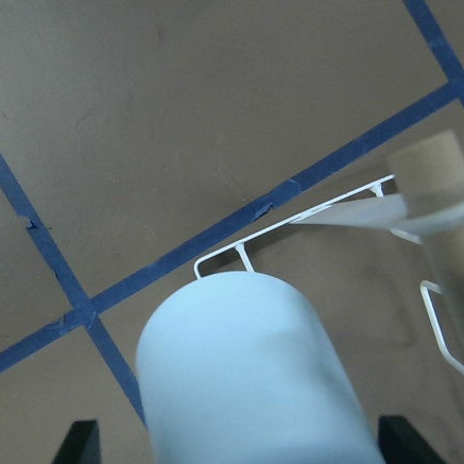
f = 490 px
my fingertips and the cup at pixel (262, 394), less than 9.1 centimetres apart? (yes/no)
Yes.

